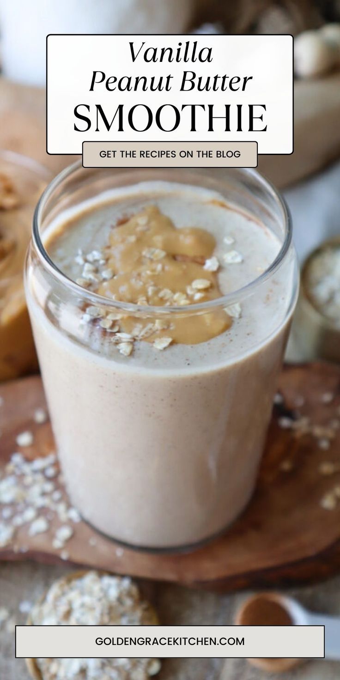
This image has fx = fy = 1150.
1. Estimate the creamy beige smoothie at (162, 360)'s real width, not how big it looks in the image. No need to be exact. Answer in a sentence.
In reality, the creamy beige smoothie at (162, 360) is 3in wide.
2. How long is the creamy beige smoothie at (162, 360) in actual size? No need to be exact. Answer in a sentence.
The longest side of the creamy beige smoothie at (162, 360) is approximately 4in.
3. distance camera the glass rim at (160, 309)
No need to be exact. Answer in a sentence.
The glass rim at (160, 309) has a depth from the camera of 12in.
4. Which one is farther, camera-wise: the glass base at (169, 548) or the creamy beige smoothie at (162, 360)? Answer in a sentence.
Of the glass base at (169, 548) and the creamy beige smoothie at (162, 360), the camera is farther from the glass base.
